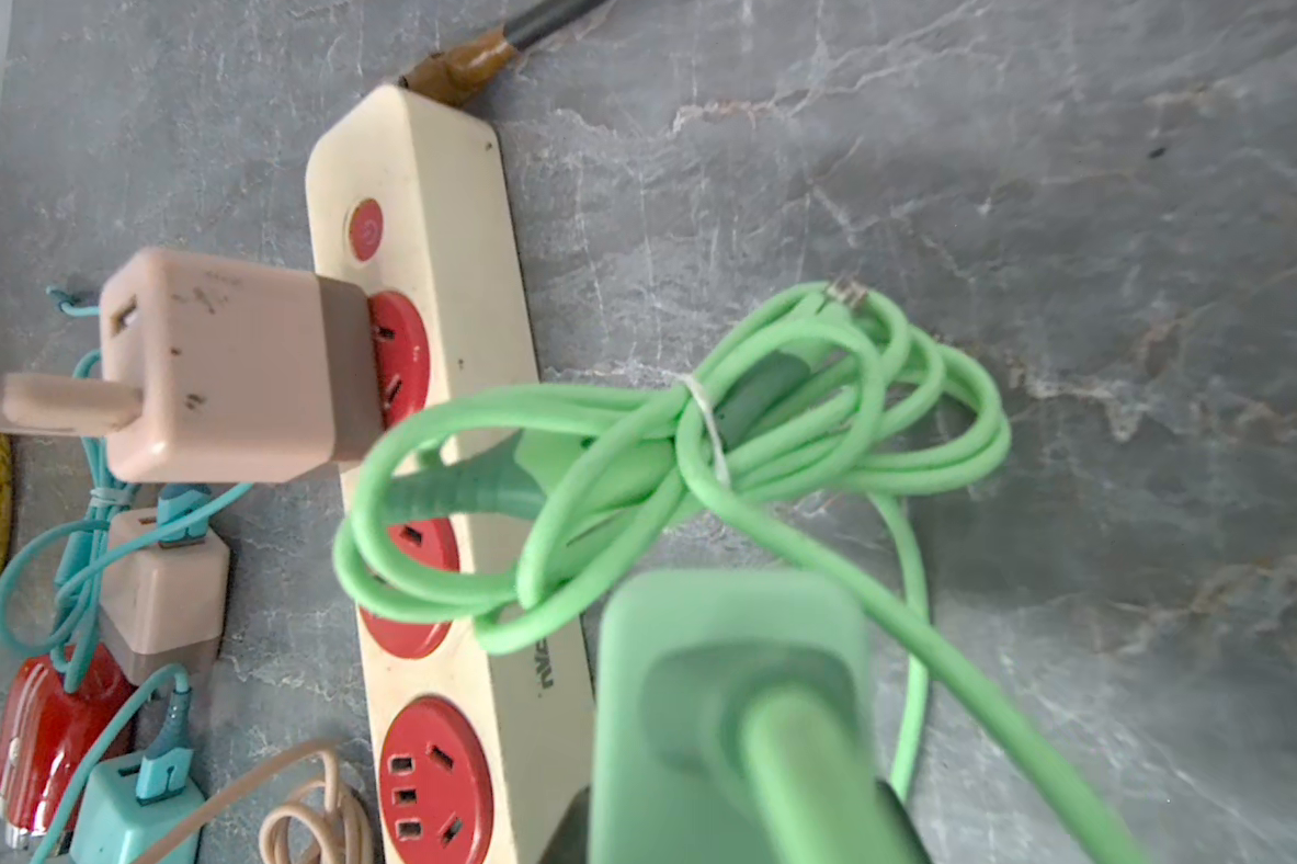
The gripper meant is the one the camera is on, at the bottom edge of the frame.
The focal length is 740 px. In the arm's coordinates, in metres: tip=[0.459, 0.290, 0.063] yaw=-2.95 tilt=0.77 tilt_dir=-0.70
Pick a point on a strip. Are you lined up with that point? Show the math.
Strip: pixel (443, 225)
Where the gripper would land if it went straight down: (878, 717)
Error right in the picture ≈ -0.098 m
Error up in the picture ≈ 0.098 m
Picture right, in the arm's axes = (cos(yaw), sin(yaw)) = (cos(-2.95), sin(-2.95)) = (-0.982, -0.190)
Picture up, in the arm's axes = (-sin(yaw), cos(yaw)) = (0.190, -0.982)
Move = error right · picture right + error up · picture up = -0.098 · (-0.982, -0.190) + 0.098 · (0.190, -0.982) = (0.115, -0.078) m
Target = tip + move = (0.459, 0.290) + (0.115, -0.078) = (0.574, 0.212) m
Length of the move = √(0.115² + (-0.078)²) = 0.139 m
Lined up (within 0.02 m)? 0.139 ≥ 0.02, so no
